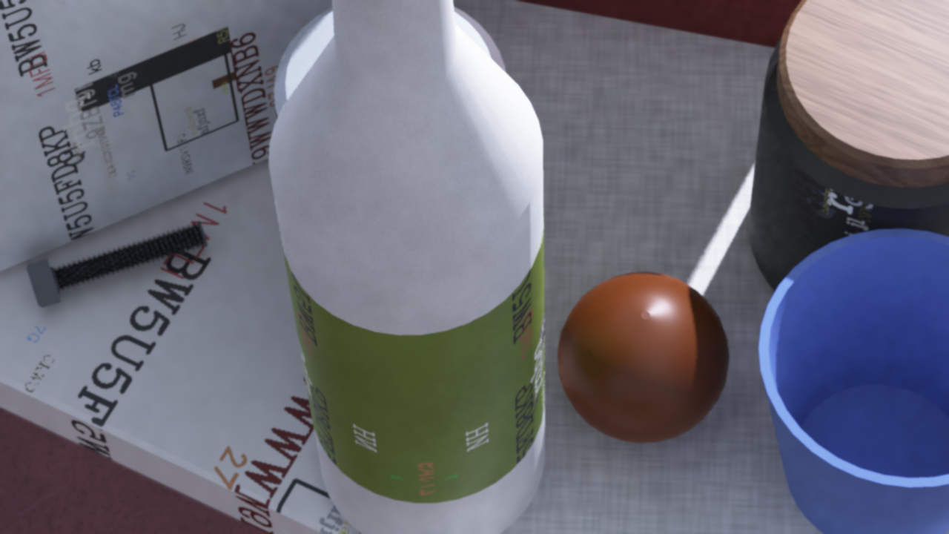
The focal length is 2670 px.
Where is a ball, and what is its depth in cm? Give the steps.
Pixel: (643, 357)
Endpoints: (557, 357), (729, 357)
Size in the image = 729 - 557 = 172 px
Actual size ≈ 5.6 cm
Distance = focal length × actual size / size in the image = 2670 × 5.6 / 172 = 86.9 cm
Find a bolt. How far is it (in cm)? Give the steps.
Pixel: (110, 262)
Endpoints: (33, 286), (203, 233)
Size in the image = √((203 - 33)² + (286 - 233)²) = 178 px
Actual size ≈ 6.2 cm
Distance = focal length × actual size / size in the image = 2670 × 6.2 / 178 = 93.0 cm
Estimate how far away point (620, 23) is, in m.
0.985
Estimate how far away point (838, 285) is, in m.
0.857
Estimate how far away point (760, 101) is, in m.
0.966
